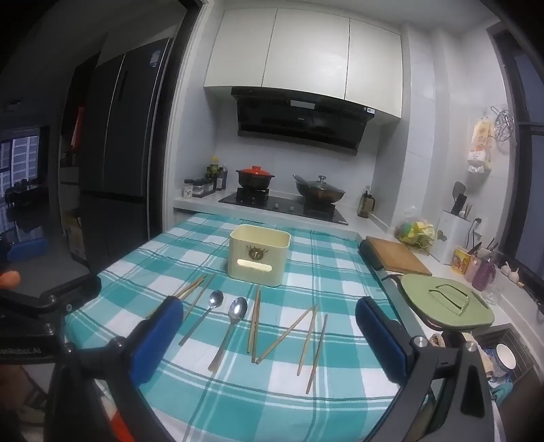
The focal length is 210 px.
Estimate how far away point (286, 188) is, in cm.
158.2
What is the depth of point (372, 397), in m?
0.253
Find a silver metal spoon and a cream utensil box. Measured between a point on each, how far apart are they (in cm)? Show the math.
Silver metal spoon: pixel (238, 307), depth ≈ 44.2 cm
Cream utensil box: pixel (257, 251), depth ≈ 54.4 cm
Gap across the image ≈ 12.6 cm
Depth gap = 54.4 − 44.2 = 10.2 cm
Distance = √(gap across the image² + depth gap²) = √(12.6² + 10.2²) = 16.2 cm
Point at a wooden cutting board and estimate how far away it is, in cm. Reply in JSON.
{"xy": [395, 257], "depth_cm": 70.0}
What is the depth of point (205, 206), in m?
1.091
